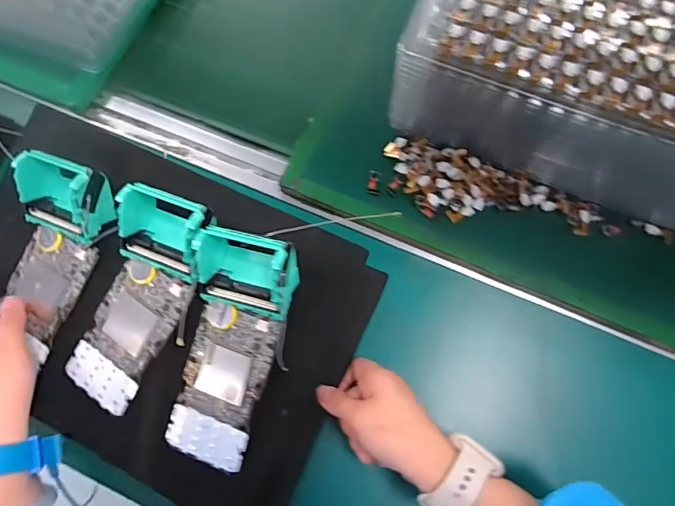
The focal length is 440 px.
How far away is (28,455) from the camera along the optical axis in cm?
32.8

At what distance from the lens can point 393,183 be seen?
0.425 metres

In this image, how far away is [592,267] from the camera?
1.346ft

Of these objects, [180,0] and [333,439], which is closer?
[333,439]

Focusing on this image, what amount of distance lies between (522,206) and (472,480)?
0.797ft

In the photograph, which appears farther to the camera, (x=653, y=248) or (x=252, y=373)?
(x=653, y=248)

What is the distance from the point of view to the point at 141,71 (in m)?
0.512

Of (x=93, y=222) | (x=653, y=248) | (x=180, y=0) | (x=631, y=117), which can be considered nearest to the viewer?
(x=631, y=117)

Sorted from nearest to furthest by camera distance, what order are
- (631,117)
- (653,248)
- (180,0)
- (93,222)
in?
(631,117)
(93,222)
(653,248)
(180,0)

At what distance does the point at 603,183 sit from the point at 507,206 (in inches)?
3.97

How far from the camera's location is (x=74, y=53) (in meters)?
0.470

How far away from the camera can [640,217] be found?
411mm

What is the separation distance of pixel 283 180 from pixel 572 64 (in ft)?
0.847

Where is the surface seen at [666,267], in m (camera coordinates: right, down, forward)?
(0.298, 0.013, 0.402)

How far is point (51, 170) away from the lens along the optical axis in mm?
375

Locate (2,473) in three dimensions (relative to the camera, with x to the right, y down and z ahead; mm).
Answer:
(-241, 159, 318)

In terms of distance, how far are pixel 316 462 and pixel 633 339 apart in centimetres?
30.6

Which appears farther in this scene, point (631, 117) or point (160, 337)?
point (160, 337)

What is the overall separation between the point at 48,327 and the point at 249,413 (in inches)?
7.51

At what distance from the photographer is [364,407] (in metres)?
0.334

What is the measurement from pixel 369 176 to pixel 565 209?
0.184m

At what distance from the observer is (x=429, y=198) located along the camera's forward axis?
0.412 meters

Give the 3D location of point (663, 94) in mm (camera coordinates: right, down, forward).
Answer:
(232, -113, 315)
